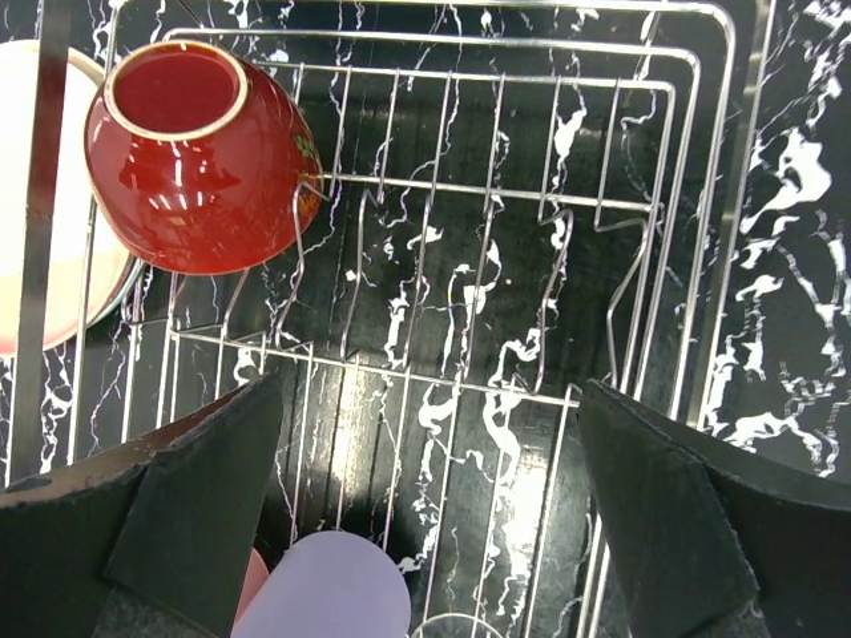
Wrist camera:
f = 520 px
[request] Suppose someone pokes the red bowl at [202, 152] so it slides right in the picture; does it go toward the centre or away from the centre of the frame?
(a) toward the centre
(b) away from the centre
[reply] a
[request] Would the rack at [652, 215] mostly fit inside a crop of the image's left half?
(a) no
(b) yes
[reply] a
